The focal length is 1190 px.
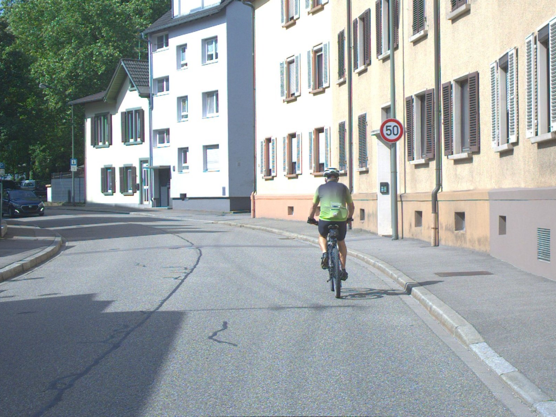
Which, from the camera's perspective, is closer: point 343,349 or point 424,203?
point 343,349

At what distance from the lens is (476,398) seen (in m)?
8.88

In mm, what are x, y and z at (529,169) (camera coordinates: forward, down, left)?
(19134, -624, -4046)

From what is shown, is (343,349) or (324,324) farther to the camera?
(324,324)

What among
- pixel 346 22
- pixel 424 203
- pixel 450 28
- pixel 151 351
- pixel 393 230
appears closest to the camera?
pixel 151 351

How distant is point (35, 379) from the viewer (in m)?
9.63

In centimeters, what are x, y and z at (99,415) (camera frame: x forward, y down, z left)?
(809, 140, 121)

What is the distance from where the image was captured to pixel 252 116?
61371 mm

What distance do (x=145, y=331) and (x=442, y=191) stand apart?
1460 centimetres

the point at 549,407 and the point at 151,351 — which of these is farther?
the point at 151,351

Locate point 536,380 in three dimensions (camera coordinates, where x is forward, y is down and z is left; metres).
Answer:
(9.30, 1.33, -2.02)

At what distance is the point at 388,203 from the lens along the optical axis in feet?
104

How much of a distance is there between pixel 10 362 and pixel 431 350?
3.92 metres

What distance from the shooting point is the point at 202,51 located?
64293 millimetres

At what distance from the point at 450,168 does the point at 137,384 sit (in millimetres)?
17063

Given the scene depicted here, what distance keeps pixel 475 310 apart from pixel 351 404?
539 cm

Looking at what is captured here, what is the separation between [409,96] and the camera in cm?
2941

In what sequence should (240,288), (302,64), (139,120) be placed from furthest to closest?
(139,120) → (302,64) → (240,288)

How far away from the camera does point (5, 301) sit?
1776 cm

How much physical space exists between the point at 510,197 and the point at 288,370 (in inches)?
445

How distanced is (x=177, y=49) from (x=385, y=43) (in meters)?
36.4

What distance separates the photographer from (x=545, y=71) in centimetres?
1735

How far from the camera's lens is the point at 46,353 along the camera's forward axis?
11.3 m
